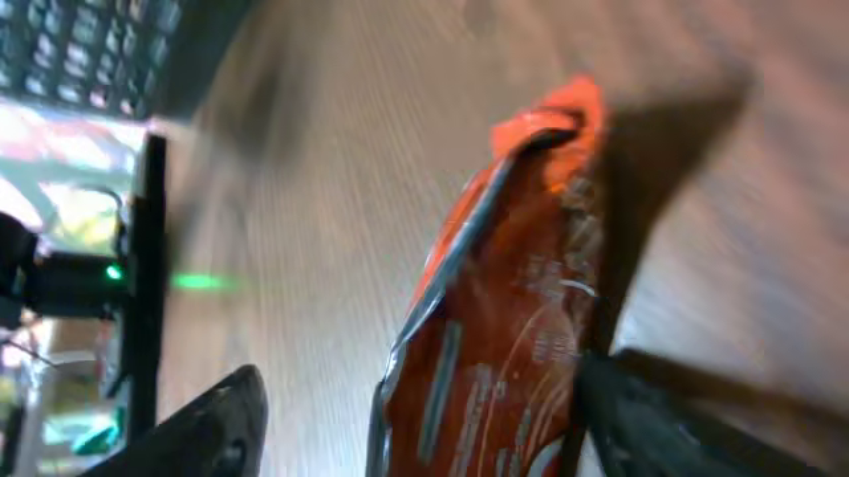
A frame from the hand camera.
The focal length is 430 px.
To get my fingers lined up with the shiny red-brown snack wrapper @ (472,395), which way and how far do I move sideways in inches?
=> right by 0.4 inches
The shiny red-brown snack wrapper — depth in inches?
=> around 3.1 inches
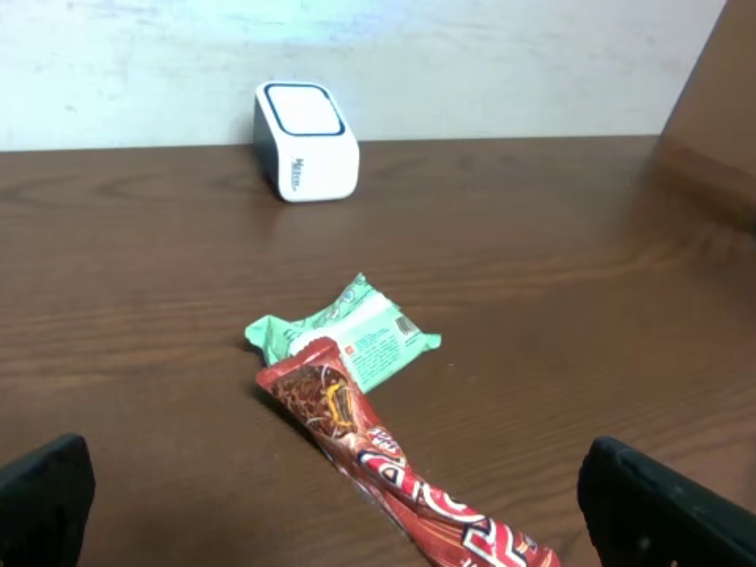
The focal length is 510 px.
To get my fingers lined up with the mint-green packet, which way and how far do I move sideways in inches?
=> right by 1.2 inches
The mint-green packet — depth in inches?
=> around 13.3 inches
